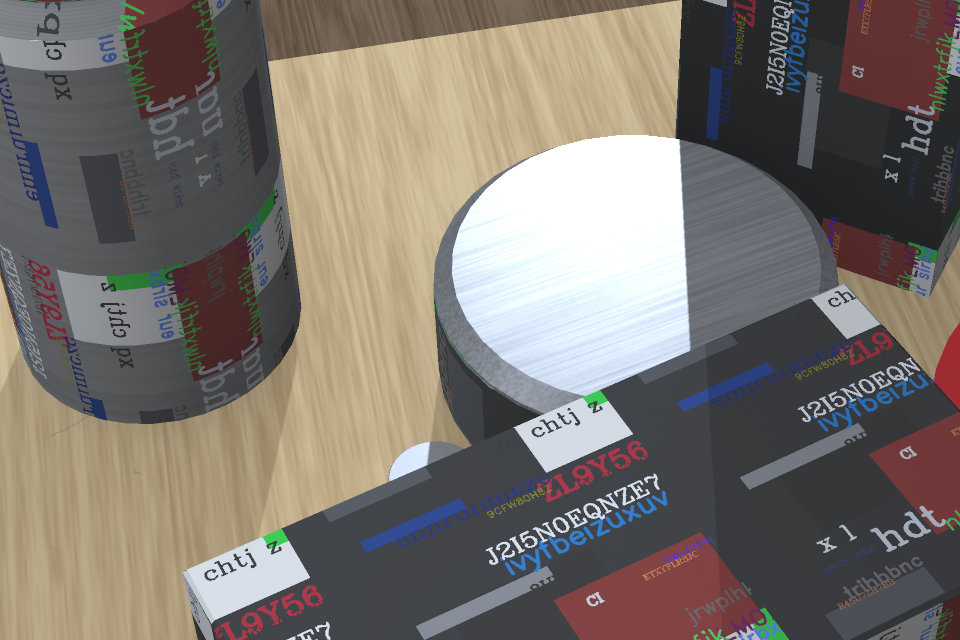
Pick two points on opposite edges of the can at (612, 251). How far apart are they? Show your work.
Real size ≈ 8.2 cm
Edges: (436, 329), (777, 180)
Apparent size = √((777 − 436)² + (329 − 180)²) = 372 px
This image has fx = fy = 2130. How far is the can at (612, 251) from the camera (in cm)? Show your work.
Distance from the camera = focal length × real size / apparent size = 2130 × 8.2 / 372 = 47.0 cm
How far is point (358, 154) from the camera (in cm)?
52.1
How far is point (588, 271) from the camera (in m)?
0.444
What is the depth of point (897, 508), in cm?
35.7
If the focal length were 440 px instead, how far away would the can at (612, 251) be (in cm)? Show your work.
Distance from the camera = focal length × real size / apparent size = 440 × 8.2 / 372 = 9.7 cm
